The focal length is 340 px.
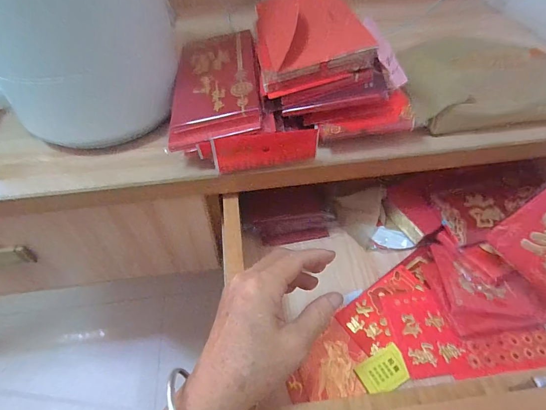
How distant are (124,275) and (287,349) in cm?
32.9

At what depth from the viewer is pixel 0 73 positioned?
0.317 metres

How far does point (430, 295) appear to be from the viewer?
412 millimetres

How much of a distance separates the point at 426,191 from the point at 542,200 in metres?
0.129

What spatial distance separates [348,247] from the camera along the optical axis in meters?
0.458

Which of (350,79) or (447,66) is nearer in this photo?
(350,79)

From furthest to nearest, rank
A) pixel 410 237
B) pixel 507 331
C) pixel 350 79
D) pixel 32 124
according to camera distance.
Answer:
pixel 410 237 → pixel 507 331 → pixel 32 124 → pixel 350 79

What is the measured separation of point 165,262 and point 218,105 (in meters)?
0.239

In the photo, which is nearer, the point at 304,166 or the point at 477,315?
the point at 304,166

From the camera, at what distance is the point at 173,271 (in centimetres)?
47.2

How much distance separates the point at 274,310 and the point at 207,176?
0.536 ft

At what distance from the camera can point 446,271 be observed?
42.0cm

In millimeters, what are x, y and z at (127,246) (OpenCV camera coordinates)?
(-188, 54, 432)

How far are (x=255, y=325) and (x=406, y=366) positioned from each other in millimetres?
224

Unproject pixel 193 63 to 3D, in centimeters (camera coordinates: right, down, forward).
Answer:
(-9.1, -16.2, 38.1)

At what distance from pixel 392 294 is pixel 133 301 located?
1.167 meters

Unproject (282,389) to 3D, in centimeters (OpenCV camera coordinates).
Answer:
(0.9, 18.9, 35.4)

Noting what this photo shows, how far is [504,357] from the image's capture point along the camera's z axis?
1.217ft

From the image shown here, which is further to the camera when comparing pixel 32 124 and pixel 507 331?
pixel 507 331

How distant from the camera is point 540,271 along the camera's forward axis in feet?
1.147

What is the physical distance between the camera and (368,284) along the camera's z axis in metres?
0.427

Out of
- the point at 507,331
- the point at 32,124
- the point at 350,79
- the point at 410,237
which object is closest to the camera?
the point at 350,79

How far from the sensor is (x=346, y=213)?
18.15 inches
